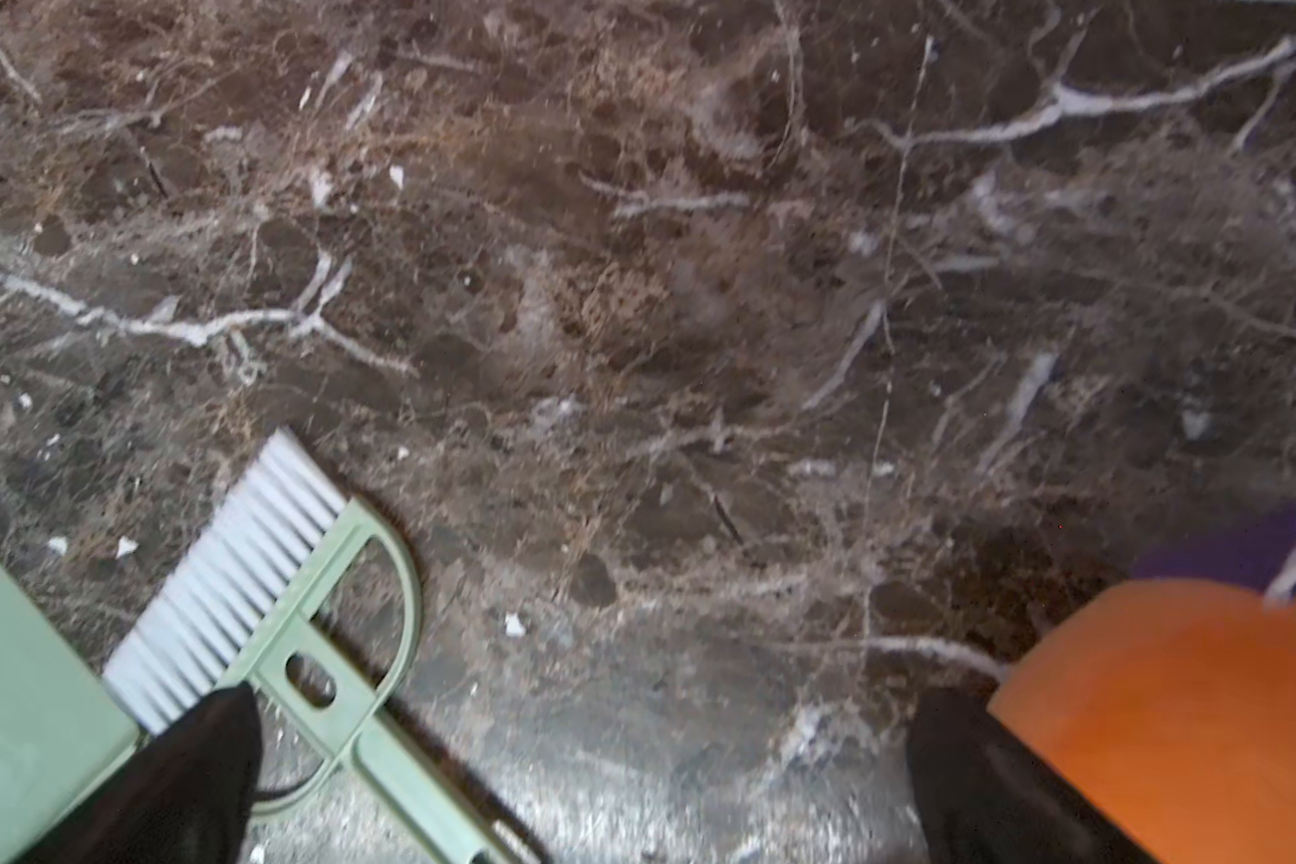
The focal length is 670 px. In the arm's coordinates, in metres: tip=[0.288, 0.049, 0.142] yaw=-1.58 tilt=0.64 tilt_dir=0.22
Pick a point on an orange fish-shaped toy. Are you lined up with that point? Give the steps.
Orange fish-shaped toy: at (1287, 737)
Spot straight below the gripper: (637, 572)
Offset right in the image: about 0.126 m
Offset up in the image: about -0.013 m
Image right, in the arm's axes = (cos(yaw), sin(yaw)) = (cos(-1.58), sin(-1.58)) = (-0.009, -1.000)
Image up, in the arm's axes = (-sin(yaw), cos(yaw)) = (1.000, -0.009)
Move = offset right * image right + offset up * image up = 0.126 * (-0.009, -1.000) + (-0.013) * (1.000, -0.009) = (-0.014, -0.126) m
Target = tip + move = (0.288, 0.049) + (-0.014, -0.126) = (0.274, -0.077) m
Length of the move = sqrt((-0.014)^2 + (-0.126)^2) = 0.127 m
Lined up (within 0.02 m)? 0.127 >= 0.02, so no
